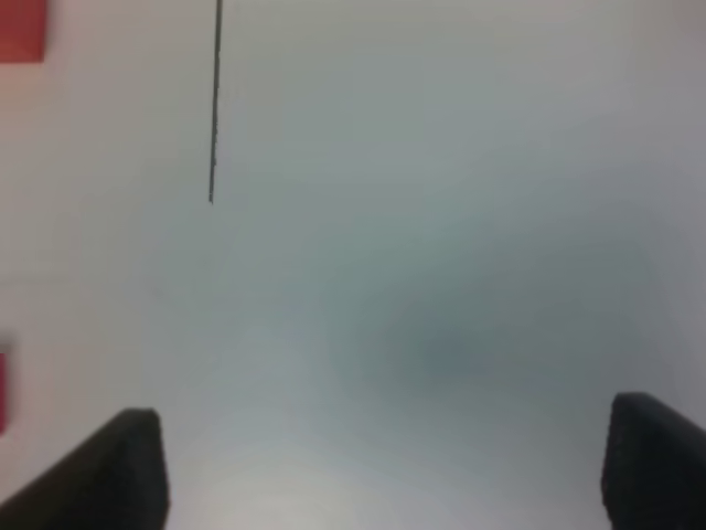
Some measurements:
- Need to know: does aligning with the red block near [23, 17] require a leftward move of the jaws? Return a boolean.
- True
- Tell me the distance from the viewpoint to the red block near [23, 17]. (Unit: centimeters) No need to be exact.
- Its depth is about 32 centimetres.
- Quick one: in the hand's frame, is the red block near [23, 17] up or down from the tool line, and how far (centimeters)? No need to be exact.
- Moving 6 centimetres up aligns it.
